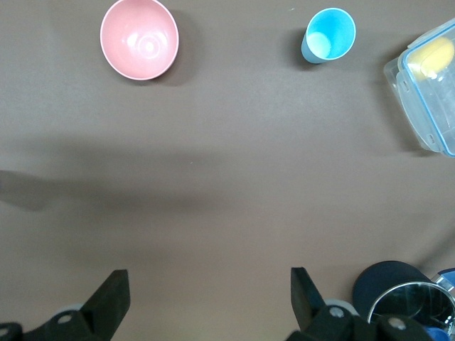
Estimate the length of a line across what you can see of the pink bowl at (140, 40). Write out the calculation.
True size: about 13.2 cm
Opposite edges: (100, 40), (178, 40)
Size in pixels = 178 - 100 = 78 px
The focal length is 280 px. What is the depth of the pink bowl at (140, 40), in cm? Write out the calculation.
Distance = focal length * true size / size in pixels = 280 * 13.2 / 78 = 47.4 cm
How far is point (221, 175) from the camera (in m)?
0.549
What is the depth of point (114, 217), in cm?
57.3
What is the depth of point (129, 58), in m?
0.495
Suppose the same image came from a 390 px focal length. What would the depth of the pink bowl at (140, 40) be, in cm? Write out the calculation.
Distance = focal length * true size / size in pixels = 390 * 13.2 / 78 = 66.0 cm
